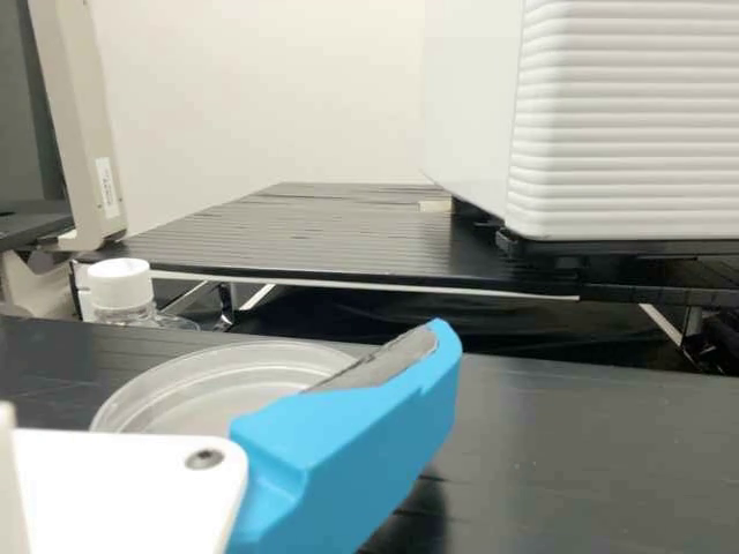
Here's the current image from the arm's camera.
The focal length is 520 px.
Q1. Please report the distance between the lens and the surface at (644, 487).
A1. 16.2 cm

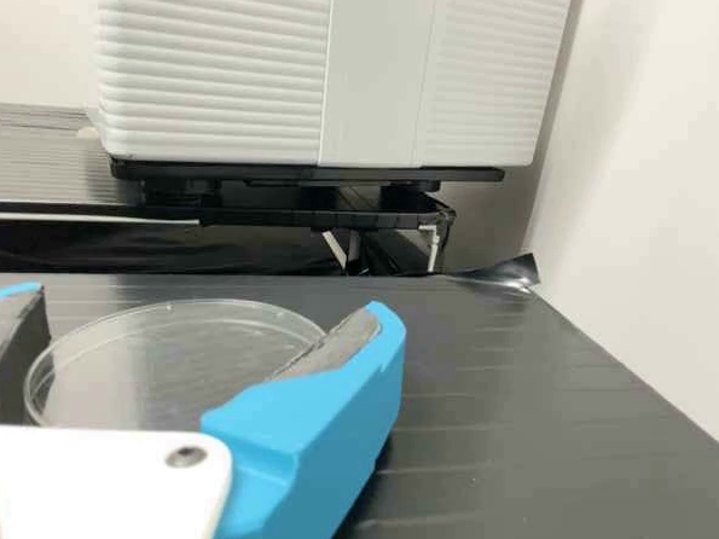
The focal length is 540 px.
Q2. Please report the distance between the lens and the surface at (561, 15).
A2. 39.1 cm

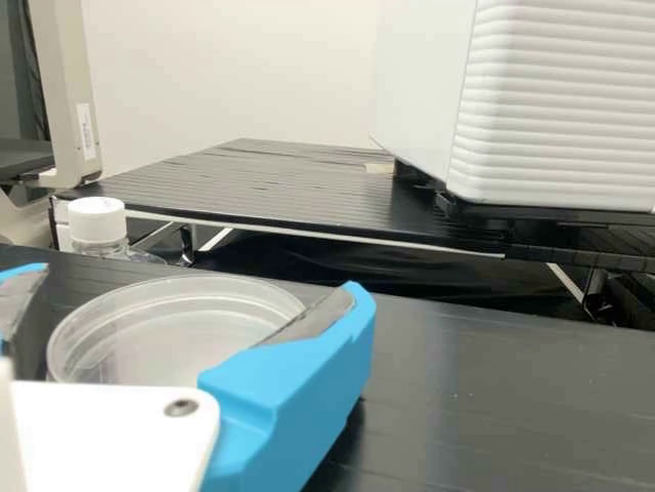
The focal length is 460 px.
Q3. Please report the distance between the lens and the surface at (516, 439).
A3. 15.6 cm

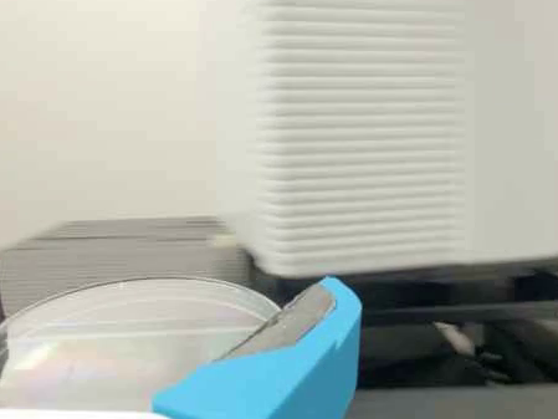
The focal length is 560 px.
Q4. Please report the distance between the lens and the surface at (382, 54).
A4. 33.2 cm

